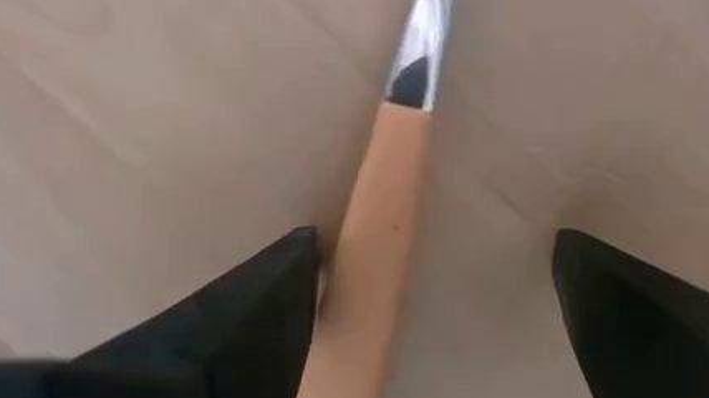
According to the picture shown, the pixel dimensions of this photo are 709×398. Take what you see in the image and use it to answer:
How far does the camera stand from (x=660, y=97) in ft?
0.328

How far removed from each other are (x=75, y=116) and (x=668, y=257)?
0.396 feet

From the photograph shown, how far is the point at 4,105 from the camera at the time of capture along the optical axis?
10.7cm

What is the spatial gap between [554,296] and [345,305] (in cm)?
4.2

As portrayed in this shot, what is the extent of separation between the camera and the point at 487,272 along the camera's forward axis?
10.8 cm

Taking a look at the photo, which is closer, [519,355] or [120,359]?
[120,359]

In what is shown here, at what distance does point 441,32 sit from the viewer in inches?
3.90

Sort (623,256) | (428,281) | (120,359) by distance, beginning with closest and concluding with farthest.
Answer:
(120,359)
(623,256)
(428,281)

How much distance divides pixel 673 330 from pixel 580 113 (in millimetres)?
47

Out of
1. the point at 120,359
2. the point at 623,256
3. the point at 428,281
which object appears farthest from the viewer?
the point at 428,281

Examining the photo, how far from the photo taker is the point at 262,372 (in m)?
0.074

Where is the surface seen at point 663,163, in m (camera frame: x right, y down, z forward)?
(0.061, -0.007, 0.102)

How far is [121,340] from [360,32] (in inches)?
2.61

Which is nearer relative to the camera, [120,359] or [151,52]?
[120,359]

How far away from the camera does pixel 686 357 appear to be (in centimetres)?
6.6

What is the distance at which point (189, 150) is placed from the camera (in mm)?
106

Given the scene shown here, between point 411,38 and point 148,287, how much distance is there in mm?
72

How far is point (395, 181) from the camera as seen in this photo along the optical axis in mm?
101

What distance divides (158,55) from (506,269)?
0.080 metres

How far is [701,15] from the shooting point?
9.7cm

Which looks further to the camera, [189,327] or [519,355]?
[519,355]

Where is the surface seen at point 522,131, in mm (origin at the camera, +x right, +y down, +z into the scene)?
(33, -13, 103)

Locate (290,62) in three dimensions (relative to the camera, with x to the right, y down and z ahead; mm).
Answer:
(-12, -26, 102)
